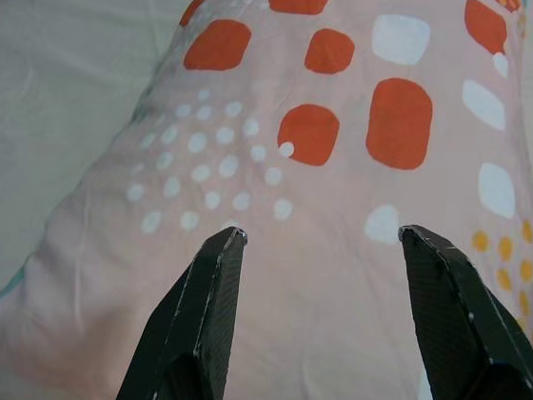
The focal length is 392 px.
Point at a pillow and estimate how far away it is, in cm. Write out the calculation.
Pixel: (321, 152)
Opposite edges: (66, 198), (532, 198)
Apparent size = 532 - 66 = 466 px
Real size ≈ 32.2 cm
Distance from the camera = focal length * real size / apparent size = 392 * 32.2 / 466 = 27.1 cm
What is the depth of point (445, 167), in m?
0.26
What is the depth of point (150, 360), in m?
0.07
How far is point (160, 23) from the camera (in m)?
0.55
